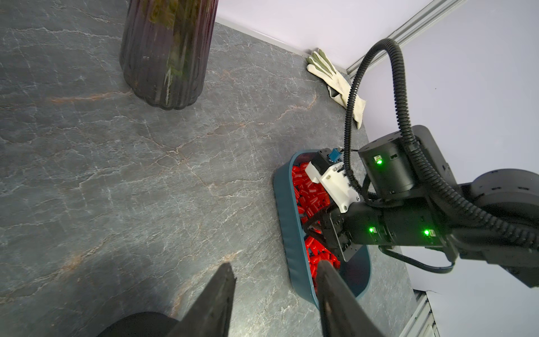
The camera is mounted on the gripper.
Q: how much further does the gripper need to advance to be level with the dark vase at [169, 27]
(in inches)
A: Around 6 in
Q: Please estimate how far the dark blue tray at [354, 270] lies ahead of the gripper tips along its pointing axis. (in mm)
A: Around 181 mm
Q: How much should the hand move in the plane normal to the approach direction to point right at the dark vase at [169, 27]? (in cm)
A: 10 cm left and 12 cm up
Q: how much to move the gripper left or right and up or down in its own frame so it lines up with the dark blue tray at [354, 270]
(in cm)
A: 16 cm right and 25 cm down
